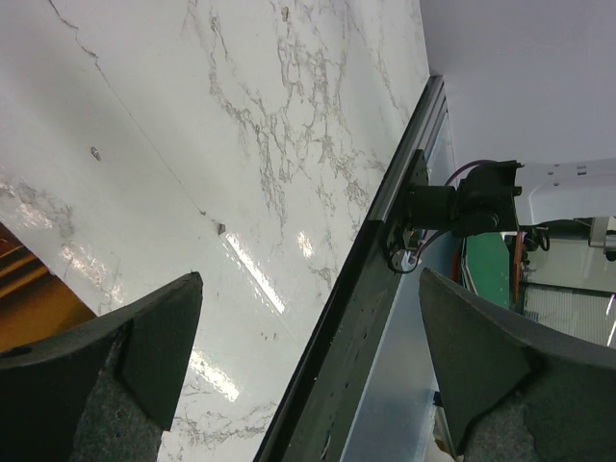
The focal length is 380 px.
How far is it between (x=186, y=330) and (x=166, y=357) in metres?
0.017

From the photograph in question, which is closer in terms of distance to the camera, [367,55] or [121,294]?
[121,294]

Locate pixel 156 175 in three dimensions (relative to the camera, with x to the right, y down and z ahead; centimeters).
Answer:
(-8.3, -3.0, 19.9)

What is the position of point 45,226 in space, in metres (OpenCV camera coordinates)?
(-0.111, -0.002, 0.155)

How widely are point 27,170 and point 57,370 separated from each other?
11.7 centimetres

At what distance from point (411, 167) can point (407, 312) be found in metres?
0.224

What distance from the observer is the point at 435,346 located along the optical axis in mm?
128

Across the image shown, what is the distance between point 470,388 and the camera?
10.1 centimetres

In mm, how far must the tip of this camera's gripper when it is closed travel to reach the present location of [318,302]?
214

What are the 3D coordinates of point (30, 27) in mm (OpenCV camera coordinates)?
(-111, -80, 146)

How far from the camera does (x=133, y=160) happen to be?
18.7 cm

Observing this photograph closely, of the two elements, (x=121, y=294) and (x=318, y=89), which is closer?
(x=121, y=294)

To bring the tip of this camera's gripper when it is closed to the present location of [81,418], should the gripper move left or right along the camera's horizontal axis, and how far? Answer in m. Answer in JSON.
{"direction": "left", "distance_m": 0.044}

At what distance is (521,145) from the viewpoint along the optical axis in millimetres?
742

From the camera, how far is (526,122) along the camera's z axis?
0.704 metres

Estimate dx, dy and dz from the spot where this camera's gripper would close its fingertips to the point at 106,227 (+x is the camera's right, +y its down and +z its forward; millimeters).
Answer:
(-96, -21, 28)

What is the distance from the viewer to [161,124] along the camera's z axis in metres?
0.199

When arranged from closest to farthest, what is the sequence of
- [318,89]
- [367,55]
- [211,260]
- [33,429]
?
1. [33,429]
2. [211,260]
3. [318,89]
4. [367,55]

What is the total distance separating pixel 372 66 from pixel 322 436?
400 millimetres

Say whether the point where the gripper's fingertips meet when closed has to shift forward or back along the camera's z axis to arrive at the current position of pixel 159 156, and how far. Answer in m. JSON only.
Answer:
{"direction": "forward", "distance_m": 0.050}

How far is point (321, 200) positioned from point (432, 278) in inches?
8.79

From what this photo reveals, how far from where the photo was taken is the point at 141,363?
97 millimetres

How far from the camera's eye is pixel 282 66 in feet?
0.934

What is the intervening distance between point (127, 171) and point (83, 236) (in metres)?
0.037

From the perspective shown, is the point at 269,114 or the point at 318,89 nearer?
the point at 269,114

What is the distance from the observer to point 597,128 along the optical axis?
0.660 m

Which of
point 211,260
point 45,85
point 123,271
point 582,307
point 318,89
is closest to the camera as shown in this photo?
point 45,85
